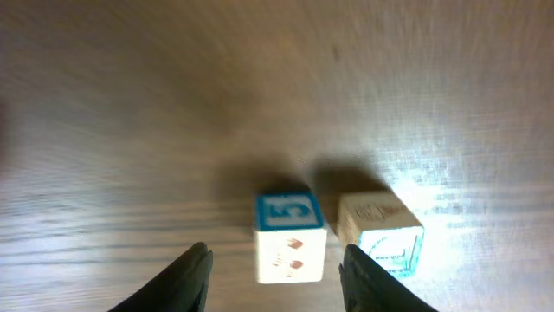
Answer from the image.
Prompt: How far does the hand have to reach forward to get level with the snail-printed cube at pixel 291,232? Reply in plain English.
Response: 20 millimetres.

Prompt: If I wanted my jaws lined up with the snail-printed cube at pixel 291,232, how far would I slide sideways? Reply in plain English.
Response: About 7 millimetres to the right.

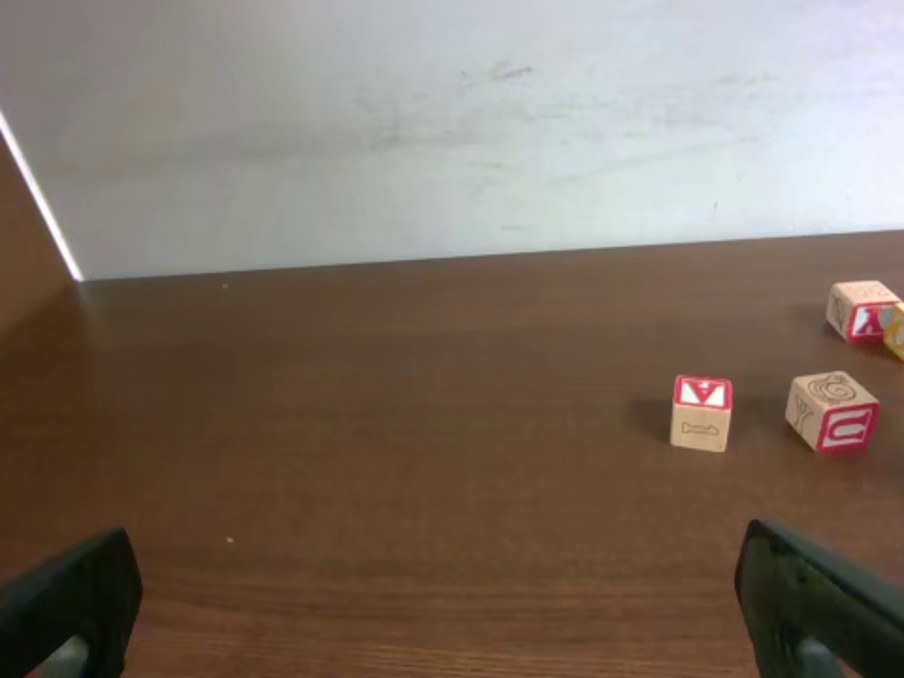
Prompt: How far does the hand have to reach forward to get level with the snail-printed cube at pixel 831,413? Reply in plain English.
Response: 200 millimetres.

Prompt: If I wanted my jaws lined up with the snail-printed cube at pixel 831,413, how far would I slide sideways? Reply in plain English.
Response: About 206 millimetres to the right.

